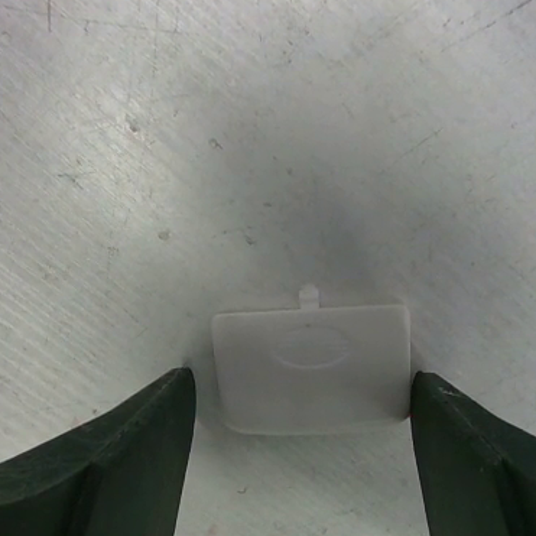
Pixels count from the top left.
| the small white rectangular cover plate observed depth | 15.0 cm |
| true width of the small white rectangular cover plate | 5.0 cm |
